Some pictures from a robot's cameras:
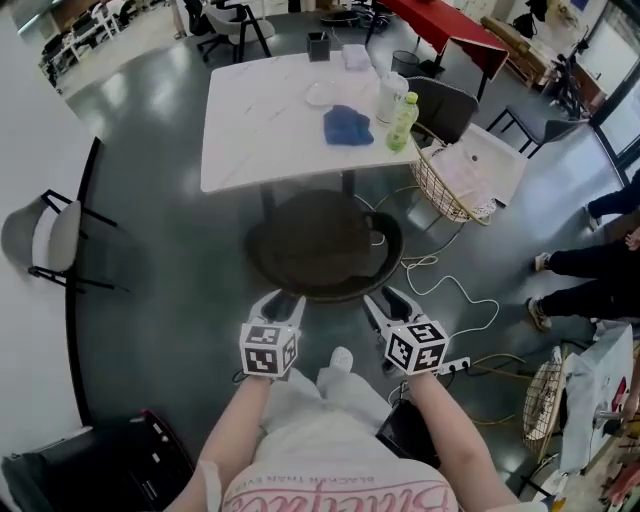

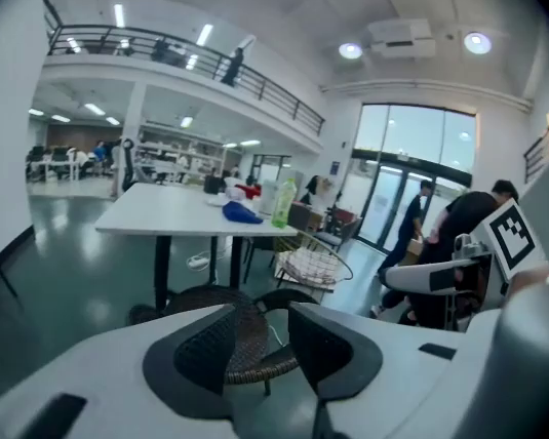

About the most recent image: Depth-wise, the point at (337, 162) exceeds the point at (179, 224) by 14 ft.
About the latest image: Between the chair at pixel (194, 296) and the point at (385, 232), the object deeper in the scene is the point at (385, 232).
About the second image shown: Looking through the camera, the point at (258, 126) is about 13 ft away.
